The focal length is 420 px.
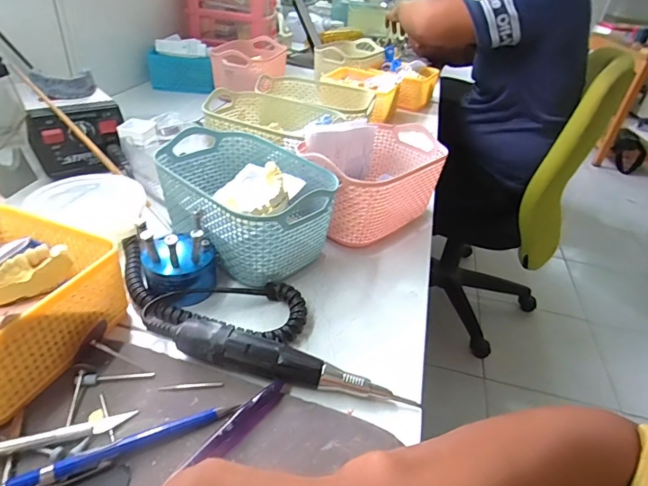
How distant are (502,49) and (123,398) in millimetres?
1070

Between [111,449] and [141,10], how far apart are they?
2.932ft

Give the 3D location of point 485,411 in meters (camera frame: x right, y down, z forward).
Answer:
(0.517, 0.540, 1.342)

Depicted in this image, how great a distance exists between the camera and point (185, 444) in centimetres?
25.7

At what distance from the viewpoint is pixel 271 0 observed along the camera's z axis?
0.926 meters

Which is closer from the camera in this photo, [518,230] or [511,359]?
[518,230]

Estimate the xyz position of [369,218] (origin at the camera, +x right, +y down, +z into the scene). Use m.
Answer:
(0.045, -0.024, 0.419)

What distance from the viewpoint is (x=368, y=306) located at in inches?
14.87

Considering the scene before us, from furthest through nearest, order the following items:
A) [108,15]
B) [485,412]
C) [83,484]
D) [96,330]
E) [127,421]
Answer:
[485,412], [108,15], [96,330], [127,421], [83,484]

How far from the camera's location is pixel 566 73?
1138mm

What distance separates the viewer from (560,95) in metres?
1.165

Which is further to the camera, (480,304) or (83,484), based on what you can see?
(480,304)

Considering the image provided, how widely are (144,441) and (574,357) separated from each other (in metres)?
1.622

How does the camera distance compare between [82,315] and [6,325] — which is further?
[82,315]

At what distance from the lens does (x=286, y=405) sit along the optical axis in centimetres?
28.6

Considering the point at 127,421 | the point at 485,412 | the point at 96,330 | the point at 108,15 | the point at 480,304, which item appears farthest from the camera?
the point at 480,304

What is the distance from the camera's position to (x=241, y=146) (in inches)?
18.33

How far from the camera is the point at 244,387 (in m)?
0.293

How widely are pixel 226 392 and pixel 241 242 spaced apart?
0.119 m

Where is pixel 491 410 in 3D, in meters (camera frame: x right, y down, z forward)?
(0.540, 0.539, 1.347)

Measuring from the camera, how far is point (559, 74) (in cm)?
113.2

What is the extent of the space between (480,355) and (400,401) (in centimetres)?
121.9

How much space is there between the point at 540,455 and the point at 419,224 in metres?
0.307
